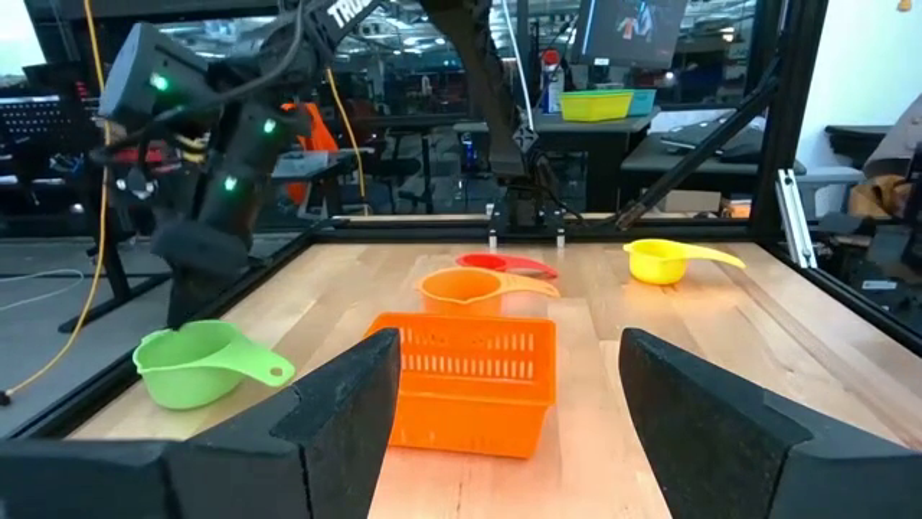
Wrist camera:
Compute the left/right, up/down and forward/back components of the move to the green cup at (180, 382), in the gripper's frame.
24.0 cm left, then 16.2 cm down, then 22.0 cm forward
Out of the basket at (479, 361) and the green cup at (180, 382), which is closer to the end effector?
the basket
